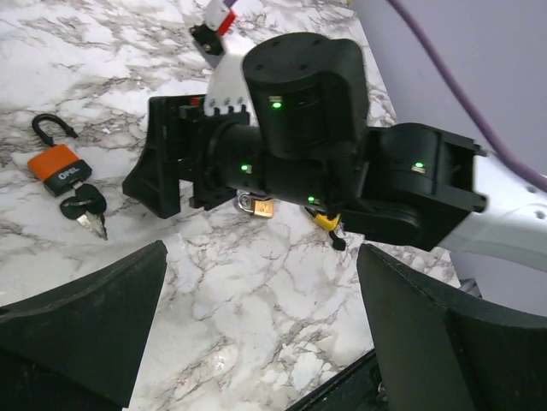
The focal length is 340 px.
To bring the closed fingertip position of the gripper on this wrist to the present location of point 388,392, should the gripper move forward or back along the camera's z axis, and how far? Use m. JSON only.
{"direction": "back", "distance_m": 0.040}

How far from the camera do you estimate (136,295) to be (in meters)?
0.12

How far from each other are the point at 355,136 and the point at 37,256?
327 millimetres

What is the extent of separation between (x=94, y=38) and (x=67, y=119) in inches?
4.94

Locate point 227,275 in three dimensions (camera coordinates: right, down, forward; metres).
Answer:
(-0.063, 0.086, 0.440)

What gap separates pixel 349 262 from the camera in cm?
57.2

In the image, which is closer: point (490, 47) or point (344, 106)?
point (344, 106)

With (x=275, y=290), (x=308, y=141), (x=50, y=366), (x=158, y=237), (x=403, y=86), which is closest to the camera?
(x=50, y=366)

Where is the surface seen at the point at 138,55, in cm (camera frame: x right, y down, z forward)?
(-18.9, -21.2, 45.6)

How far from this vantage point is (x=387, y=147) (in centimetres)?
23.3

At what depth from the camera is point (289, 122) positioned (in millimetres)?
202

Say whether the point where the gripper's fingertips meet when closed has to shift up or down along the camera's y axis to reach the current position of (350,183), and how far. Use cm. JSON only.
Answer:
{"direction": "up", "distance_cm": 3.6}

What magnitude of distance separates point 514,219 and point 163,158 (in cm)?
25.0

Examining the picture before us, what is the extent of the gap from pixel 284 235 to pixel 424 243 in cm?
28.7

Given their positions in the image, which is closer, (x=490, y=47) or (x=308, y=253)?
(x=308, y=253)

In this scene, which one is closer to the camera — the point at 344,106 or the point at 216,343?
the point at 344,106

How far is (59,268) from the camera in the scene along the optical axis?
33.8 cm

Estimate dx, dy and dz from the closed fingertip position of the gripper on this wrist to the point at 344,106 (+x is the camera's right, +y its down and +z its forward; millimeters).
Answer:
(46, -77, 41)

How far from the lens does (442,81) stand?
29.01 inches

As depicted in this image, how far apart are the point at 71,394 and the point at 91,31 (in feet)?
1.58

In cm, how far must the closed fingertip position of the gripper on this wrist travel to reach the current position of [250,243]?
32.7

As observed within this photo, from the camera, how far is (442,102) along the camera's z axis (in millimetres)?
745

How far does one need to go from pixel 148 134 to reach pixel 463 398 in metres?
0.27

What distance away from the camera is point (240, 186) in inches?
11.02

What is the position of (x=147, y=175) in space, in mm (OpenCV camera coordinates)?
(-115, -31, 300)

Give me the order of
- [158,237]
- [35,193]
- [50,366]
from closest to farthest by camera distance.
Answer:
[50,366] → [35,193] → [158,237]

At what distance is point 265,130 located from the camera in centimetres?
21.6
